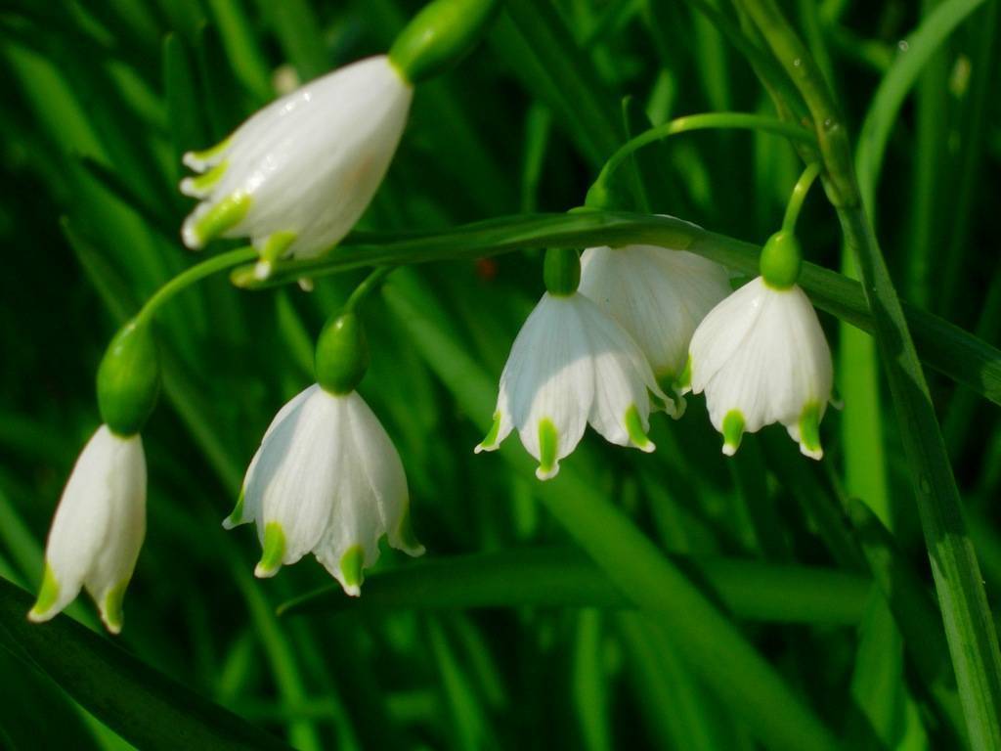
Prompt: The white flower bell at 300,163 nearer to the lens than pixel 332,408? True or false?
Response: true

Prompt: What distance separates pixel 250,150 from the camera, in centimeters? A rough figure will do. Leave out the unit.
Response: 14

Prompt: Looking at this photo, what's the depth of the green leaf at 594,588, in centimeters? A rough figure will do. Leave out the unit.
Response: 20

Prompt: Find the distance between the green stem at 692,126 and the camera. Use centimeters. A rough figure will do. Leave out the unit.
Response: 16

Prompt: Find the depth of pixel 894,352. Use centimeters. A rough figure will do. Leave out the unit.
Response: 15

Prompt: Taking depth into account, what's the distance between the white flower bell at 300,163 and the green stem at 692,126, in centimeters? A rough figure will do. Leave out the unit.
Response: 3

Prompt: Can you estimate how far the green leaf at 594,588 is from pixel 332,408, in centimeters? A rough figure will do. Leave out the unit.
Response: 5

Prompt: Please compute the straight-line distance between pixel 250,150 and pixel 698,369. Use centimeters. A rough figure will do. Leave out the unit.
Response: 4

